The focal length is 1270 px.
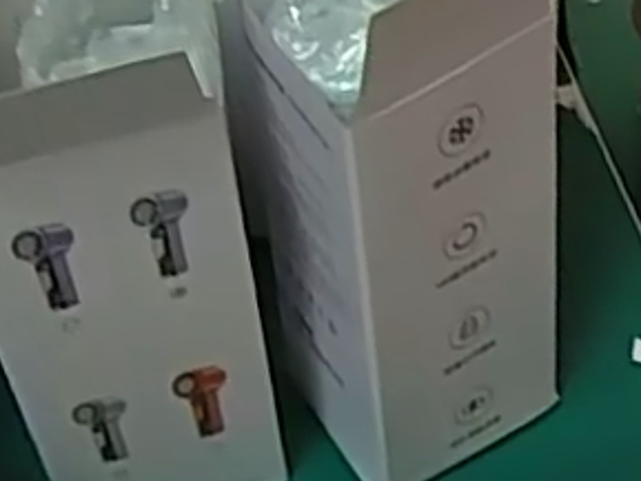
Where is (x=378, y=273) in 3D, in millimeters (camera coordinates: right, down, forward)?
(16, 9, 345)

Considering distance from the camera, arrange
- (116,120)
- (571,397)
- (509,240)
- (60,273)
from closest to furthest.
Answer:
(116,120) < (60,273) < (509,240) < (571,397)

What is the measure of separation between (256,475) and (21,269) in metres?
0.128

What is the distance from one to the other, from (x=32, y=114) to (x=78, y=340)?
0.085m

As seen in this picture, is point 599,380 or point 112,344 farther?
point 599,380

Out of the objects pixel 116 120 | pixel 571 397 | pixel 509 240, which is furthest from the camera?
pixel 571 397

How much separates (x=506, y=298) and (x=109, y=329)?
0.390 ft

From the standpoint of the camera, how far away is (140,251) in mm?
337

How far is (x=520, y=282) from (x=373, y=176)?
3.46 inches

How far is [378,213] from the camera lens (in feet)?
1.075

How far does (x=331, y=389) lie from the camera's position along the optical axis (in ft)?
1.347

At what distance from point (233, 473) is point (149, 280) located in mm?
97

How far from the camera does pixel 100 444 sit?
15.18 inches

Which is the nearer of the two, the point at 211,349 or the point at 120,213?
the point at 120,213

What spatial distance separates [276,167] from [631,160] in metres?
1.275

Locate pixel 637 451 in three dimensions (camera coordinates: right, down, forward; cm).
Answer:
(10.9, 7.3, 43.2)

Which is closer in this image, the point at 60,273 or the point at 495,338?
the point at 60,273

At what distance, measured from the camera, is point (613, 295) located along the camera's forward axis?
465 mm

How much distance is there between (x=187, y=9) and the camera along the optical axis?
12.32 inches

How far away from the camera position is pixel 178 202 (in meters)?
0.329

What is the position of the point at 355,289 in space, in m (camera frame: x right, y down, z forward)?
(0.010, 0.014, 0.354)

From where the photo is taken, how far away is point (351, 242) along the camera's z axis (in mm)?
340

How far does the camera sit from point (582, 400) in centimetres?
43.8
